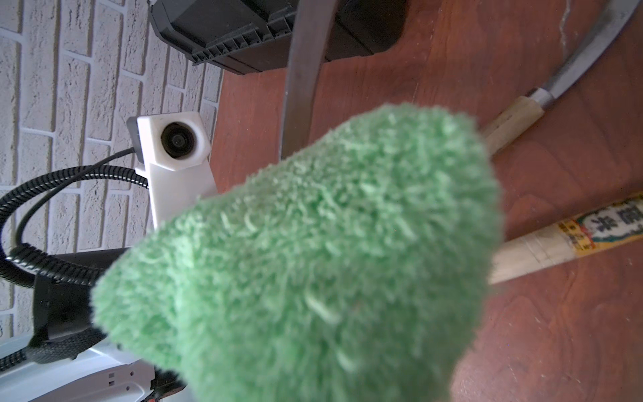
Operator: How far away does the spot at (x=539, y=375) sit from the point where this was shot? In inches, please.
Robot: 6.7
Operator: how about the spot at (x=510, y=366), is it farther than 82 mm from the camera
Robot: yes
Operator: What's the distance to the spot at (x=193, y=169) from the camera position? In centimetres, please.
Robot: 16.3
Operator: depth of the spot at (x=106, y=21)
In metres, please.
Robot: 0.482
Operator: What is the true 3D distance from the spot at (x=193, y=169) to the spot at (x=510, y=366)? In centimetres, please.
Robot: 28.5
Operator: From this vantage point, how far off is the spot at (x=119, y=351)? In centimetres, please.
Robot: 21.6
